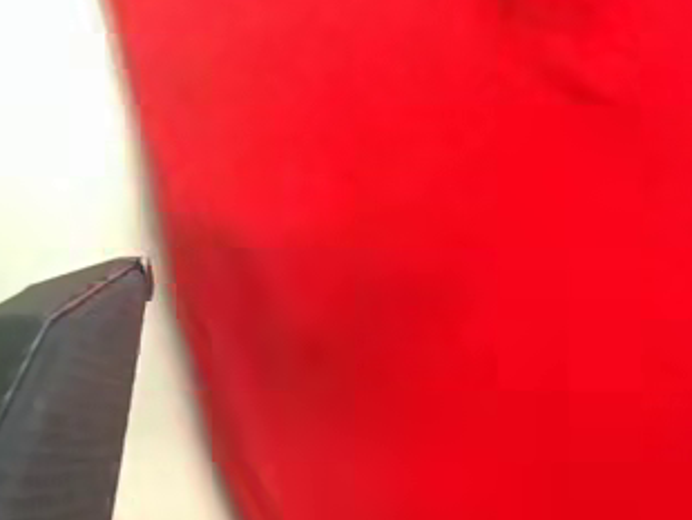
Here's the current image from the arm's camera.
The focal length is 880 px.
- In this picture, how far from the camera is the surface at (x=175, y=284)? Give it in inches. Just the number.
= 6.6
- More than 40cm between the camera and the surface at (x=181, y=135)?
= No.
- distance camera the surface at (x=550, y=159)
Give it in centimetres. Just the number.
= 20.3
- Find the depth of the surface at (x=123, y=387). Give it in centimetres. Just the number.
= 9.2
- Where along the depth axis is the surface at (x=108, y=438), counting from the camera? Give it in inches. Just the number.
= 3.3
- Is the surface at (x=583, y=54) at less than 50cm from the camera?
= Yes.
